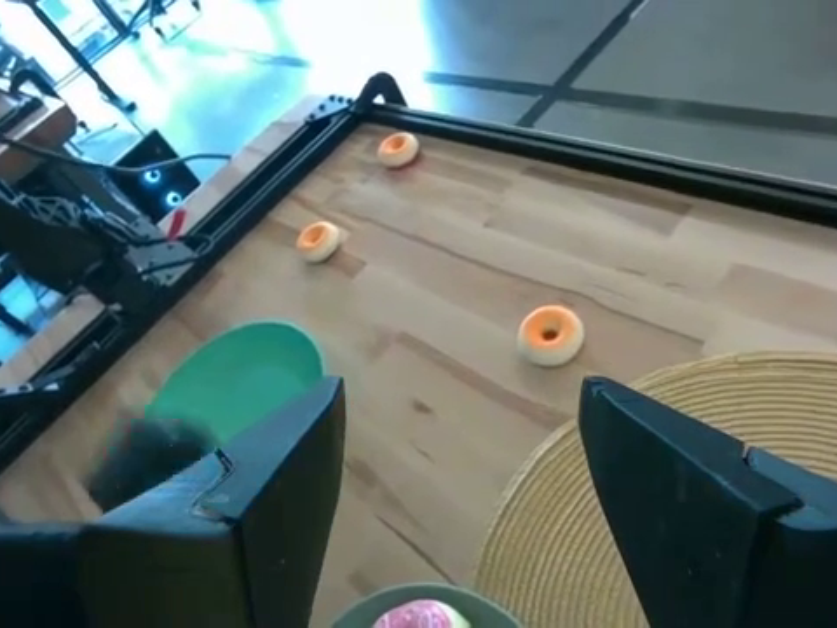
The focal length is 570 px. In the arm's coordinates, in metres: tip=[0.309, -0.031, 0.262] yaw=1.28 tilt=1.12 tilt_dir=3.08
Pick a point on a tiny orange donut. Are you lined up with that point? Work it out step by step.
Tiny orange donut: at (550, 334)
Going straight down, the gripper lands: below the image
Error right in the image: about -0.026 m
Error up in the image: about 0.212 m
Image right, in the arm's axes = (cos(yaw), sin(yaw)) = (cos(1.28), sin(1.28)) = (0.287, 0.958)
Image up, in the arm's axes = (-sin(yaw), cos(yaw)) = (-0.958, 0.287)
Move = error right * image right + error up * image up = -0.026 * (0.287, 0.958) + 0.212 * (-0.958, 0.287) = (-0.211, 0.036) m
Goal = tip + move = (0.309, -0.031) + (-0.211, 0.036) = (0.098, 0.005) m
Length of the move = sqrt((-0.211)^2 + 0.036^2) = 0.214 m
Lined up (within 0.02 m)? 0.214 >= 0.02, so no
